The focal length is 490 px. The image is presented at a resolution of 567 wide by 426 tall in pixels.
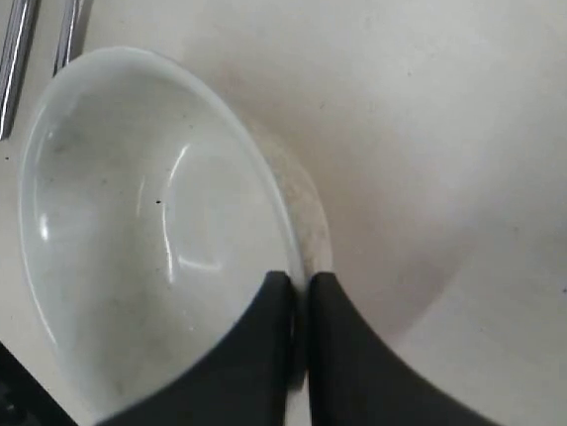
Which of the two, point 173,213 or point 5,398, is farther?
point 5,398

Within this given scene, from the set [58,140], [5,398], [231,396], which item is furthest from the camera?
[5,398]

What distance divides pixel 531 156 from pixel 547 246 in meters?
0.028

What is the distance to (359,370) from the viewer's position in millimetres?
75

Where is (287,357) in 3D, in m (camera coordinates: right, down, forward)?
(0.001, 0.028, 0.097)

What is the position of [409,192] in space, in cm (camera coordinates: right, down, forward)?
(4.3, -0.7, 16.7)

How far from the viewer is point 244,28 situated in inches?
7.06

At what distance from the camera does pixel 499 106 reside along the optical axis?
148 mm

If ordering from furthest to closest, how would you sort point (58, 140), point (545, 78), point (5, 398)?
1. point (5, 398)
2. point (58, 140)
3. point (545, 78)

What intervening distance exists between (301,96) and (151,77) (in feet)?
0.172

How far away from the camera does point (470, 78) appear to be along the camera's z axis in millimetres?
150

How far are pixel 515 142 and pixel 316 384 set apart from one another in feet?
0.324

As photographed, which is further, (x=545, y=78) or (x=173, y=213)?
(x=173, y=213)

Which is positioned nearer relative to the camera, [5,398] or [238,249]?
[238,249]

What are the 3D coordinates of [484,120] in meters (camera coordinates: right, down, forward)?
(0.063, -0.029, 0.151)

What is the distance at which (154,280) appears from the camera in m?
0.196

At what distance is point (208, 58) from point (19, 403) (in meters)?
0.242

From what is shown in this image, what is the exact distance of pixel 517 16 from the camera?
0.141 meters

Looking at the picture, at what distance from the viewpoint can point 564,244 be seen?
150mm

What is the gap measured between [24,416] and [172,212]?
0.194 meters

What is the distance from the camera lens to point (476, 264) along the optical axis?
0.534ft

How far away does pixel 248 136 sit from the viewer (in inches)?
6.86

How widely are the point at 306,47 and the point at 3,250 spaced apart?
20.8cm
